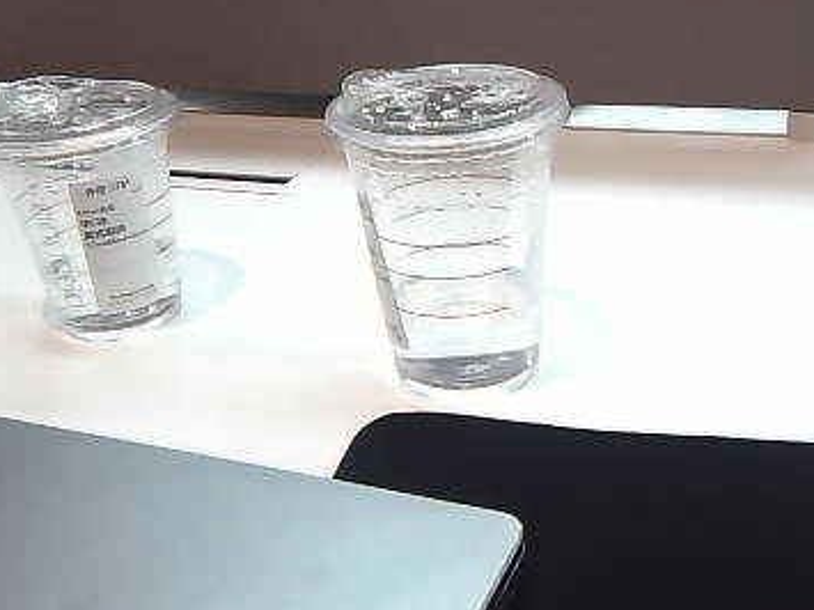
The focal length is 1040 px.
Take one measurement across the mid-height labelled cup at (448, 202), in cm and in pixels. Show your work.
Actual size ≈ 13.2 cm
Edge pixels: (448, 65), (448, 388)
Size in pixels = 388 - 65 = 323 px
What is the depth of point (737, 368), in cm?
44.8
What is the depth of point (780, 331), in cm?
47.4
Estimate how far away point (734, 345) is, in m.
0.464
